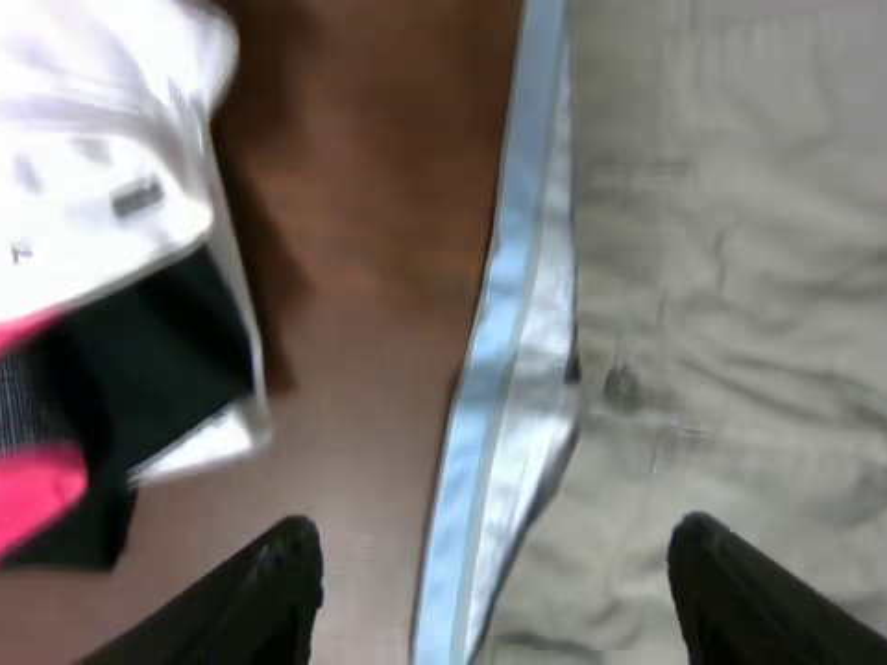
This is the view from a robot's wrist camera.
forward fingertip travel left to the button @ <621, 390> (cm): 14.9
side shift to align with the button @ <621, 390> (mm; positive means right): 53
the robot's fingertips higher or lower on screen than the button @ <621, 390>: lower
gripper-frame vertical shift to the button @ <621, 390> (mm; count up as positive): -62
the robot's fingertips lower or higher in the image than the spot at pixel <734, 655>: higher
